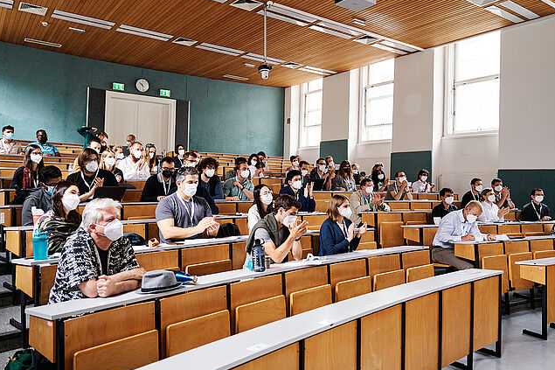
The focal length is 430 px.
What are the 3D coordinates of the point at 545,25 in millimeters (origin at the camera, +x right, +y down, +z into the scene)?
(5246, -3112, 8405)

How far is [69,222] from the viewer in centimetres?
303

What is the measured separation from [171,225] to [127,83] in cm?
969

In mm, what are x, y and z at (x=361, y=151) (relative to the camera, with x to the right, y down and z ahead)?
(2474, -981, 12655)

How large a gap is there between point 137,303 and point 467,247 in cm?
395

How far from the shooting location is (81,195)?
4.57 meters

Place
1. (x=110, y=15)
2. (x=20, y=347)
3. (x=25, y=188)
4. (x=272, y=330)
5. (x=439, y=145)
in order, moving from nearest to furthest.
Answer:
(x=272, y=330) → (x=20, y=347) → (x=25, y=188) → (x=110, y=15) → (x=439, y=145)

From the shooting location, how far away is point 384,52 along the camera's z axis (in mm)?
10900

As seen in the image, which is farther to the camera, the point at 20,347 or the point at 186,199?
the point at 186,199

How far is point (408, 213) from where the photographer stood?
696 cm

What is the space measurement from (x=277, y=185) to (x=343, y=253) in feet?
16.8

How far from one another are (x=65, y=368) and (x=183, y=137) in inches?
466

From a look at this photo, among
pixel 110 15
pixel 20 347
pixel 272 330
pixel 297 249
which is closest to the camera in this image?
pixel 272 330

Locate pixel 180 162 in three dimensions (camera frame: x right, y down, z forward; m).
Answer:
(-2.00, -0.47, 8.80)

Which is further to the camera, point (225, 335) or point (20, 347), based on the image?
point (20, 347)

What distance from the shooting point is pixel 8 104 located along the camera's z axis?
10.5 metres

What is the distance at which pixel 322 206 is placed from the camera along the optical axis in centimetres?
745

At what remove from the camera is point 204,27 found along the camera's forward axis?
9115mm

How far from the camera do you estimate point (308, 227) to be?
5502 millimetres

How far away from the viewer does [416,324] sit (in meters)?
2.83

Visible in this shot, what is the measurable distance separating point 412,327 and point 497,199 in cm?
629

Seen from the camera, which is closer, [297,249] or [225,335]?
[225,335]

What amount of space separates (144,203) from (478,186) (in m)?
6.08
